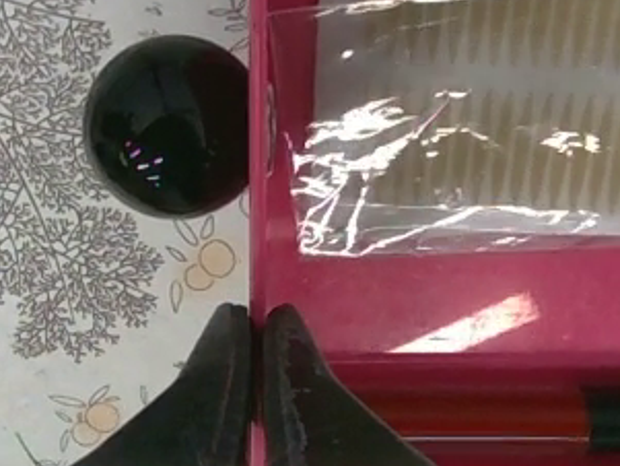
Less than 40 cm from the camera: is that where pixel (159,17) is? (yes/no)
yes
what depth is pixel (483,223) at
18.2 cm
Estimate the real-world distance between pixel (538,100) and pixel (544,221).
2.6 cm
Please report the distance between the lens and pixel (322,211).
17.3 cm
